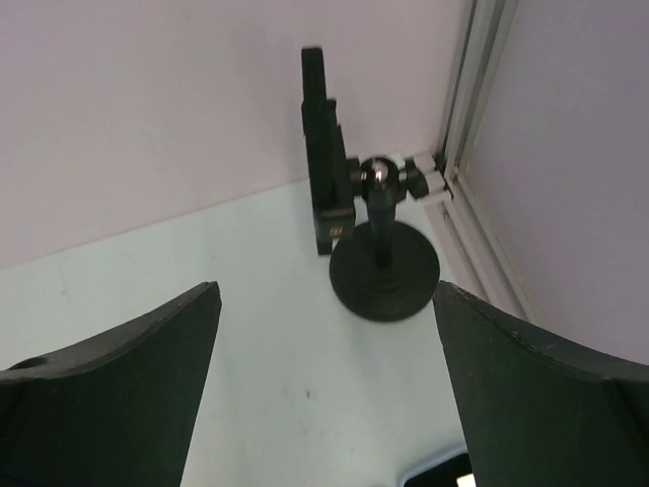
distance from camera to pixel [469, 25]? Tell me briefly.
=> About 336 millimetres.
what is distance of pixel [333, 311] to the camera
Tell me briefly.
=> Around 407 millimetres.
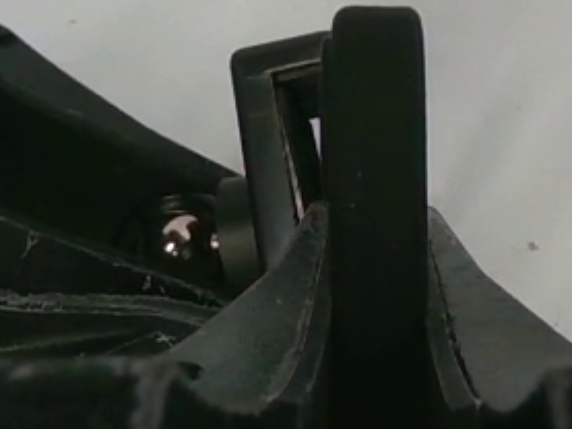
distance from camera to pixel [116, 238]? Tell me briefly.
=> About 171 millimetres.
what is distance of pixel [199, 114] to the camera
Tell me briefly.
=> Around 394 millimetres.
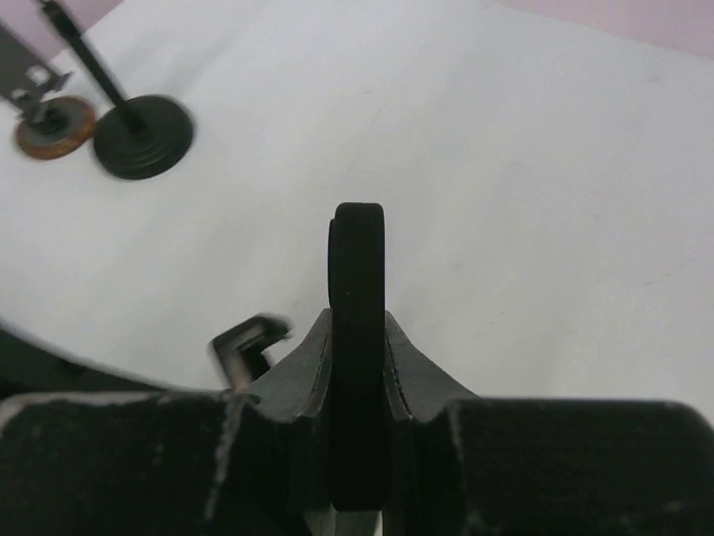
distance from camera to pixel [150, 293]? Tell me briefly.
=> About 397 millimetres.
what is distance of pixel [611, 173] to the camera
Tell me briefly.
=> Around 421 millimetres.
